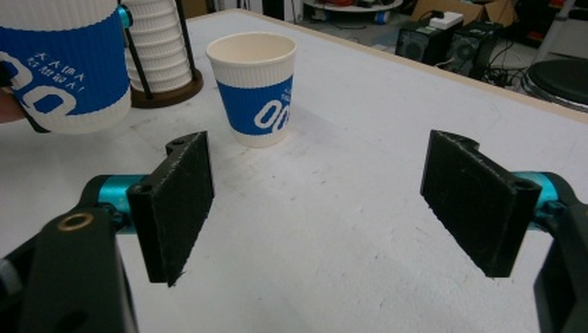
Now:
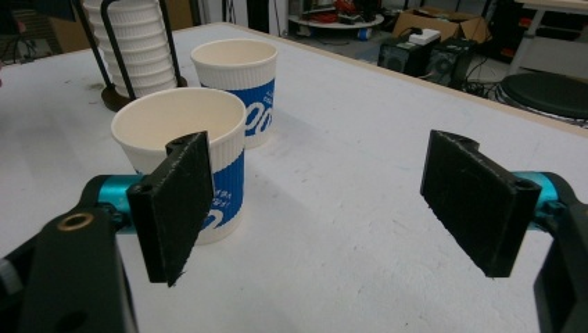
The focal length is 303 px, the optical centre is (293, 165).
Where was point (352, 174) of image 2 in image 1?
[373, 175]
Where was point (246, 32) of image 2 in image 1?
[260, 20]
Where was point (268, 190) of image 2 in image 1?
[285, 193]
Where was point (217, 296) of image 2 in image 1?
[234, 305]
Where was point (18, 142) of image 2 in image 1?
[37, 138]
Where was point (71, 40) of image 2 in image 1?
hidden
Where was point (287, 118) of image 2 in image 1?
[305, 114]
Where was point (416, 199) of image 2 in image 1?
hidden
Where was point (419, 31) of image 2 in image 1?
[440, 14]
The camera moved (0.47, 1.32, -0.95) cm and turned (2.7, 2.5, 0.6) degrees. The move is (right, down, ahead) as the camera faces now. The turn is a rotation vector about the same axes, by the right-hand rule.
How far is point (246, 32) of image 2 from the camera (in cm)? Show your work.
In image 1: (260, 20)
Lens distortion: small
Corrected for the turn = (260, 20) rotated by (-2.7, -2.5, -0.6) degrees = (246, 37)
Parallax in y = 37 - 32 = 5 px, too small to triangulate
Depth ≈ 67.3 cm
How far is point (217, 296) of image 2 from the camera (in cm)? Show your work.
In image 1: (234, 305)
Lens distortion: small
Corrected for the turn = (234, 305) rotated by (-2.7, -2.5, -0.6) degrees = (220, 325)
Parallax in y = 325 - 296 = 29 px
Pixels from centre = 325 - 165 = 160 px
Depth = (focal length * move down - pixels from centre * move ahead) / parallax = (303 * 1.32 - 160 * (-0.95)) / 29 = (399.96 - (-152)) / 29 = 551.96 / 29 = 19.0 cm
